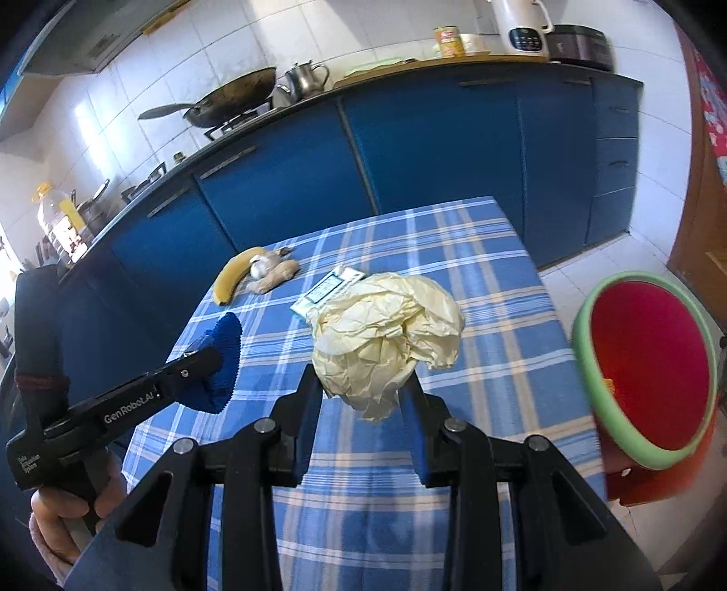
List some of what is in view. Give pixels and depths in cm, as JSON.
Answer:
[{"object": "crumpled cream paper ball", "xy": [386, 332], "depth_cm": 9.5}, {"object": "blue cloth", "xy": [225, 359], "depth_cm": 19.2}]

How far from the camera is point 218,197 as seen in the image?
1.917 feet

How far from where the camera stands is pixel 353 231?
46.3cm

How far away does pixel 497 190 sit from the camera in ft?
2.269

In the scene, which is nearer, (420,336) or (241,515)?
(241,515)

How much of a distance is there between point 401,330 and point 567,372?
0.194 m

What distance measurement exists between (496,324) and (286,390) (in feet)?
0.727

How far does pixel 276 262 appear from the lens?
1.438ft

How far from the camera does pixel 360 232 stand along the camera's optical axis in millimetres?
453

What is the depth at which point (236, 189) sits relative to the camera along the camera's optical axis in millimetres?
583

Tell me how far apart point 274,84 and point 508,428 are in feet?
3.185

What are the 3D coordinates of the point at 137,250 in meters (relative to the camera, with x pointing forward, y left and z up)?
(0.606, 0.647, 0.147)

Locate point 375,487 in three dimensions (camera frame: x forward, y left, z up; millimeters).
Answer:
(179, -11, -142)

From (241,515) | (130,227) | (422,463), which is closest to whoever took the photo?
(241,515)

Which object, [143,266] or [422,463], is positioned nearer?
[422,463]

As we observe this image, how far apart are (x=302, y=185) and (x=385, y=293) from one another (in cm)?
59.5

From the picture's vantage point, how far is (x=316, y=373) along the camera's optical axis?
106 millimetres

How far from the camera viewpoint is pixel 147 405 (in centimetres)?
10.3
